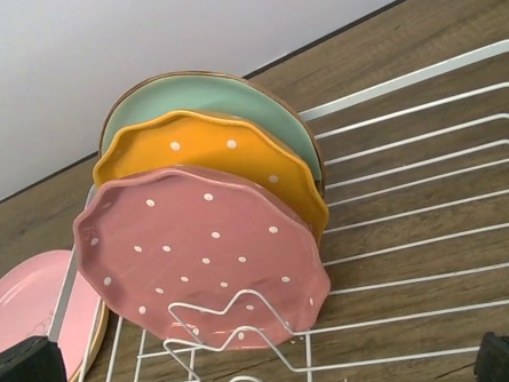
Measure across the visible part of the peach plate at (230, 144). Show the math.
Real span: about 15.5 cm
Opposite edges: (113, 138), (316, 188)
Span in pixels = sqrt((316 - 113)^2 + (188 - 138)^2) = 209 px
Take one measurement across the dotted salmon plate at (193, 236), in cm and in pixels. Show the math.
Real span: about 19.0 cm
Opposite edges: (74, 235), (328, 278)
Span in pixels = sqrt((328 - 74)^2 + (278 - 235)^2) = 258 px
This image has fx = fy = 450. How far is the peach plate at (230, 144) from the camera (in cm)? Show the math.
Depth = focal length * real span / span in pixels = 450 * 15.5 / 209 = 33.4 cm
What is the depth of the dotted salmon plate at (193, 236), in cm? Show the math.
Depth = focal length * real span / span in pixels = 450 * 19.0 / 258 = 33.1 cm
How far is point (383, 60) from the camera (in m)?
0.54
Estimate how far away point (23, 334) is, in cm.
52.2
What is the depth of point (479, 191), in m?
0.39
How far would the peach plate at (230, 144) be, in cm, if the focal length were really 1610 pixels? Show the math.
Depth = focal length * real span / span in pixels = 1610 * 15.5 / 209 = 119.4 cm
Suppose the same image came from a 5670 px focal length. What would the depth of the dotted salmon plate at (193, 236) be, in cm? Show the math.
Depth = focal length * real span / span in pixels = 5670 * 19.0 / 258 = 417.6 cm
